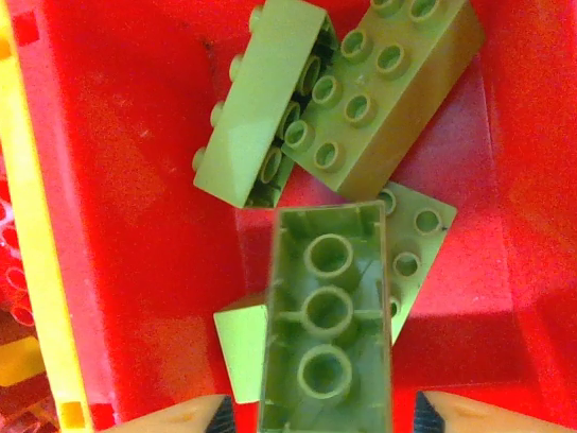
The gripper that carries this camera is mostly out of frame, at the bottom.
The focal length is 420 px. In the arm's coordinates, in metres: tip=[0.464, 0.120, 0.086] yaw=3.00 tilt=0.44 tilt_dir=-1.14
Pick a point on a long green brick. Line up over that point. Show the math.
Long green brick: at (327, 381)
Going straight down, the gripper lands at: (334, 393)
Offset right in the picture: about -0.001 m
Offset up in the picture: about 0.003 m
Picture right, in the arm's axes = (cos(yaw), sin(yaw)) = (cos(3.00), sin(3.00)) = (-0.990, 0.141)
Picture up, in the arm's axes = (-sin(yaw), cos(yaw)) = (-0.141, -0.990)
Move = offset right * picture right + offset up * picture up = -0.001 * (-0.990, 0.141) + 0.003 * (-0.141, -0.990) = (0.001, -0.003) m
Target = tip + move = (0.464, 0.120) + (0.001, -0.003) = (0.465, 0.117) m
Length of the move = sqrt(0.001^2 + (-0.003)^2) = 0.003 m
Already lined up (within 0.02 m)? 0.003 < 0.02, so yes
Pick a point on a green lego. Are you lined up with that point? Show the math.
Green lego: at (399, 63)
Going straight down, the gripper lands at: (334, 393)
Offset right in the picture: about 0.016 m
Offset up in the picture: about 0.086 m
Picture right, in the arm's axes = (cos(yaw), sin(yaw)) = (cos(3.00), sin(3.00)) = (-0.990, 0.141)
Picture up, in the arm's axes = (-sin(yaw), cos(yaw)) = (-0.141, -0.990)
Move = offset right * picture right + offset up * picture up = 0.016 * (-0.990, 0.141) + 0.086 * (-0.141, -0.990) = (-0.028, -0.083) m
Target = tip + move = (0.464, 0.120) + (-0.028, -0.083) = (0.436, 0.037) m
Length of the move = sqrt((-0.028)^2 + (-0.083)^2) = 0.088 m
Lined up (within 0.02 m)? 0.088 >= 0.02, so no
